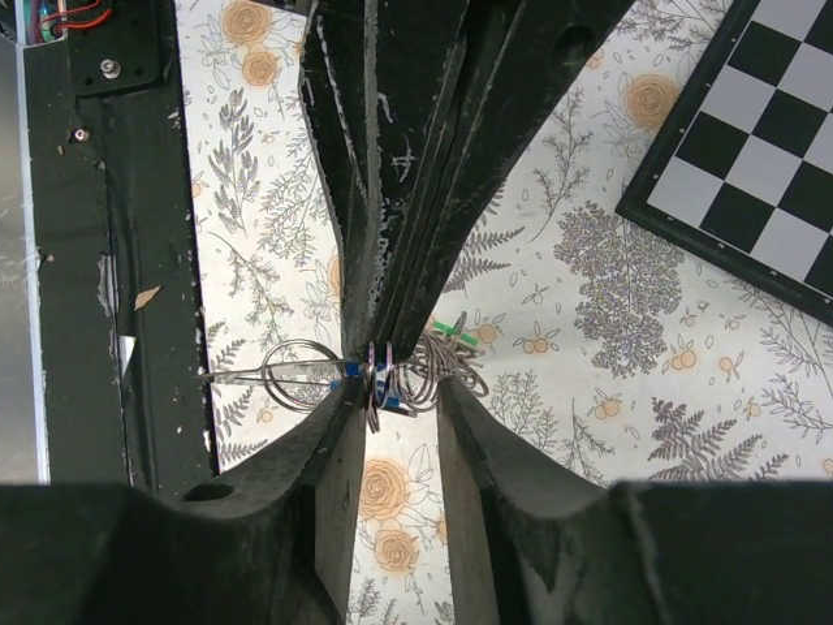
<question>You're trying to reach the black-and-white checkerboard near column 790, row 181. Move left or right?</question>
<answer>Right.</answer>
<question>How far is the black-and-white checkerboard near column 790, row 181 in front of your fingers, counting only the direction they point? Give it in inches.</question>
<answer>8.4 inches.</answer>
